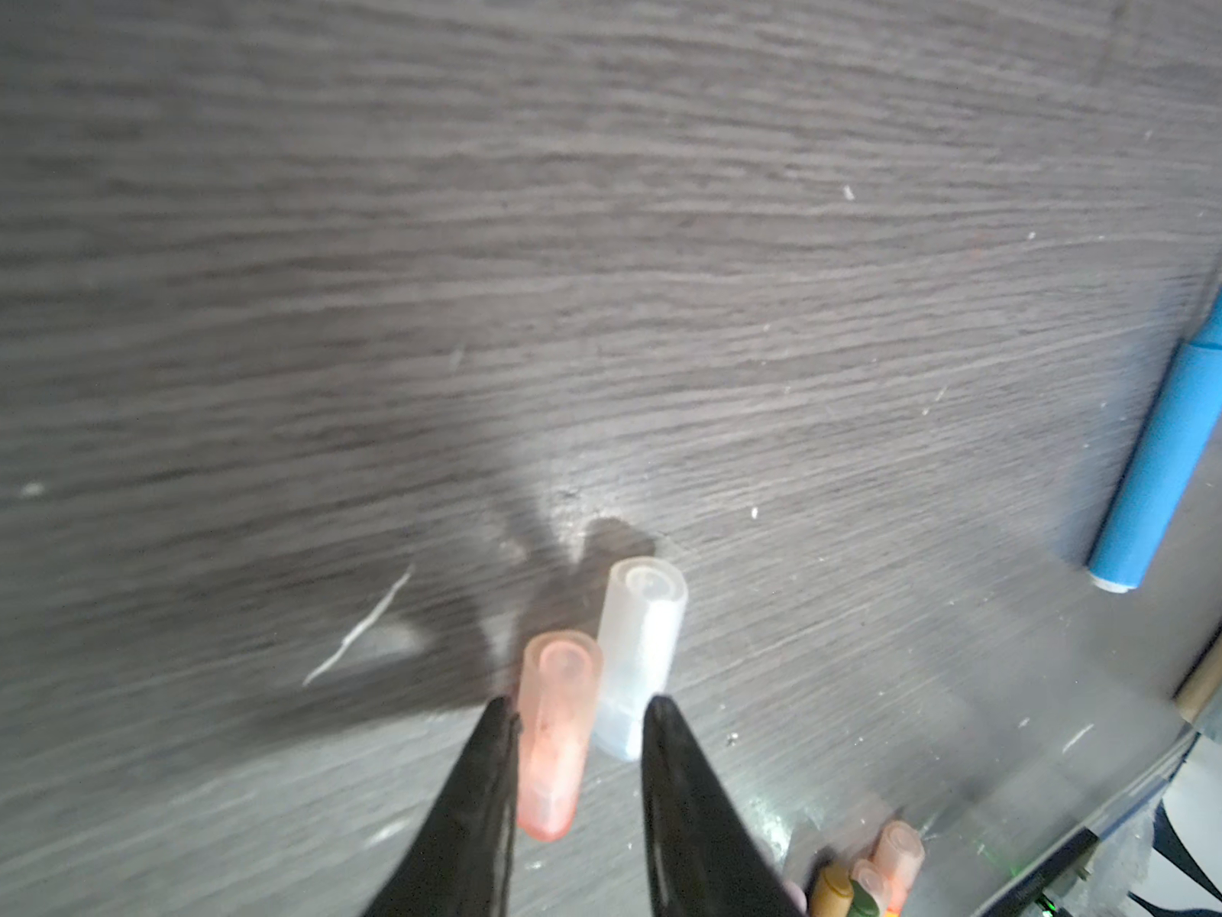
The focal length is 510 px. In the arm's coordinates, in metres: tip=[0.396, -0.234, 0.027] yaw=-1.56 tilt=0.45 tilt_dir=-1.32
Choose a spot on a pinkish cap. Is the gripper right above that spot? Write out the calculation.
Pinkish cap: pixel (555, 715)
Spot straight below the gripper: (570, 731)
Error right in the image ≈ -0.002 m
Error up in the image ≈ 0.003 m
Image right, in the arm's axes = (cos(yaw), sin(yaw)) = (cos(-1.56), sin(-1.56)) = (0.011, -1.000)
Image up, in the arm's axes = (-sin(yaw), cos(yaw)) = (1.000, 0.011)
Move = error right × image right + error up × image up = -0.002 × (0.011, -1.000) + 0.003 × (1.000, 0.011) = (0.003, 0.002) m
Goal = tip + move = (0.396, -0.234) + (0.003, 0.002) = (0.399, -0.232) m
Distance to move = √(0.003² + 0.002²) = 0.004 m
Lined up (within 0.02 m)? 0.004 < 0.02, so yes
